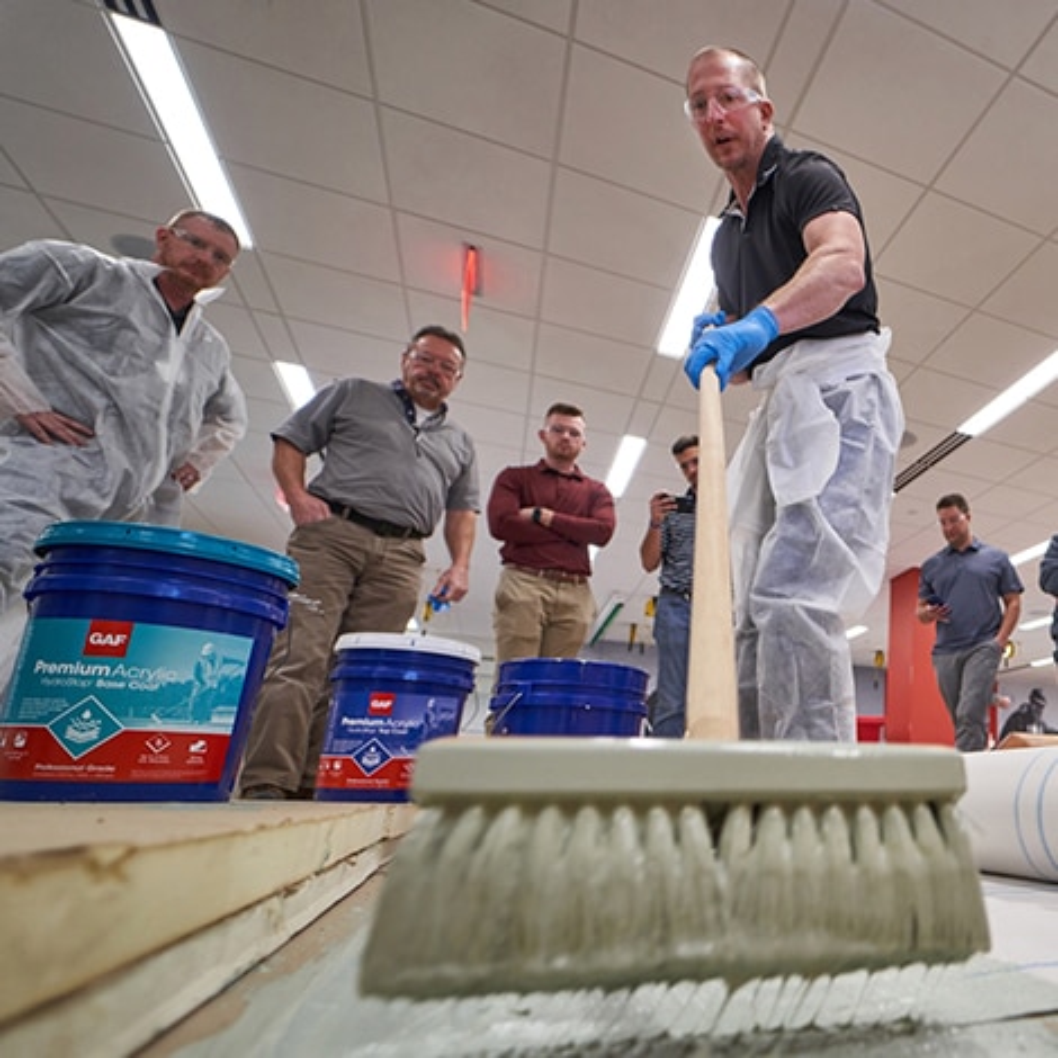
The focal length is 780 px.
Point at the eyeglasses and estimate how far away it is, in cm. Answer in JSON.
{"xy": [721, 102], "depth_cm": 153.5}
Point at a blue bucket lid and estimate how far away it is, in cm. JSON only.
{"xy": [167, 545], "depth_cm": 100.2}
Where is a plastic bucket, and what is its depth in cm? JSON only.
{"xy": [390, 710], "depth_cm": 144.8}
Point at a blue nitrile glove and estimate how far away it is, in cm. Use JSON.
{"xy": [732, 345], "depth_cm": 126.3}
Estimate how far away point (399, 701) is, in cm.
145.9
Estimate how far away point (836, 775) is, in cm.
58.4
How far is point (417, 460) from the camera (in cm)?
218.2
